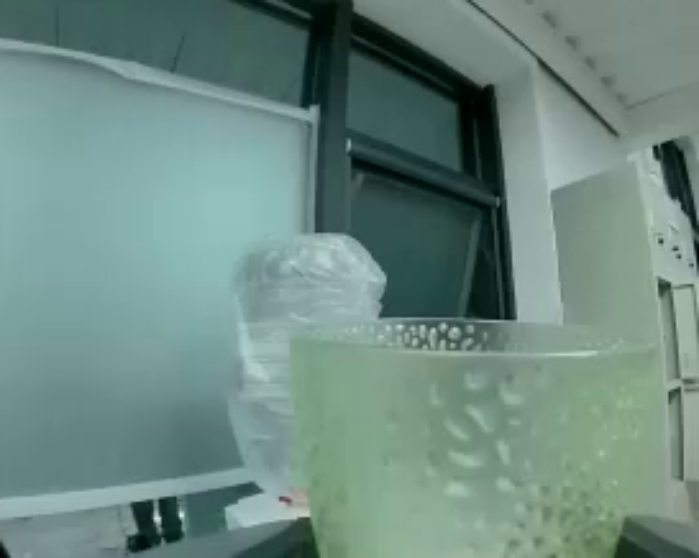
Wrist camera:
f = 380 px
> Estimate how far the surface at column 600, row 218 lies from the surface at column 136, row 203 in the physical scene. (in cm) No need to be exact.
167 centimeters
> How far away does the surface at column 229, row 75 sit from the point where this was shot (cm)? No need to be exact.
141 centimeters
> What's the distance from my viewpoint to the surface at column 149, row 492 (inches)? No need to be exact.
38 inches
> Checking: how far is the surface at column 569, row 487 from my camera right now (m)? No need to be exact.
0.06 meters
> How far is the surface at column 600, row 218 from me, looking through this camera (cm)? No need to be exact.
138 centimeters
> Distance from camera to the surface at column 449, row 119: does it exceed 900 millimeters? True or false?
true
